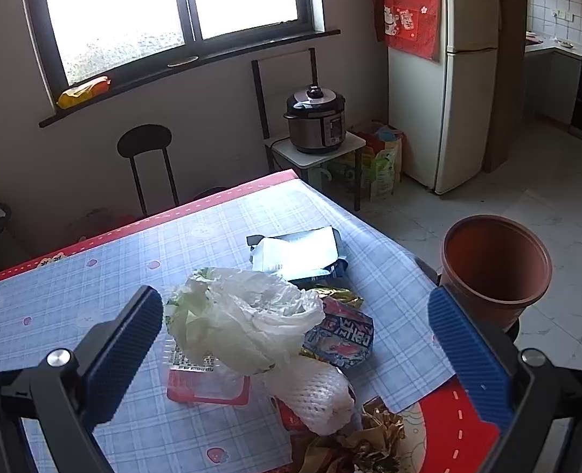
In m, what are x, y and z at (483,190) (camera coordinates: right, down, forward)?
(1.212, -0.262, 1.830)

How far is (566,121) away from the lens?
2244mm

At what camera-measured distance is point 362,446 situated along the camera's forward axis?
1.119 ft

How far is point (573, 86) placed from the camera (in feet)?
6.53

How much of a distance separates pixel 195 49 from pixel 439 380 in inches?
63.98

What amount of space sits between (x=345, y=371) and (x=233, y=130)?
1.43 metres

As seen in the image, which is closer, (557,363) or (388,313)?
(388,313)

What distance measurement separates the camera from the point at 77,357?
7.1 cm

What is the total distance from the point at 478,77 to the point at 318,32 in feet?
2.99

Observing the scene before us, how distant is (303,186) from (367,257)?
0.955 feet

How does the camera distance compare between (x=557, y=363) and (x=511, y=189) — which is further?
(x=511, y=189)

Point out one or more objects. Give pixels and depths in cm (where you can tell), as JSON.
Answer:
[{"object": "gold foil wad", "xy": [351, 450], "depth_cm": 34.4}, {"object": "blue wrapper", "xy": [343, 336], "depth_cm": 46.2}, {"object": "white bag", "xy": [243, 315], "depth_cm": 35.1}, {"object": "desk", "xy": [92, 283], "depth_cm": 63.5}, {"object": "white foam net", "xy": [324, 396]}, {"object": "dark packet", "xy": [297, 252], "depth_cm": 58.3}]

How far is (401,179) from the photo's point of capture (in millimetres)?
2018

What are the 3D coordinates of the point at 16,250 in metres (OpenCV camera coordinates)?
(-1.322, 0.118, 1.199)

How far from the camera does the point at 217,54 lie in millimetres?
1337

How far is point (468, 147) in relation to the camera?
171.6cm

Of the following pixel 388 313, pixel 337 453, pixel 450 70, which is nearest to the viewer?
pixel 337 453

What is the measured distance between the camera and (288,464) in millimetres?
358
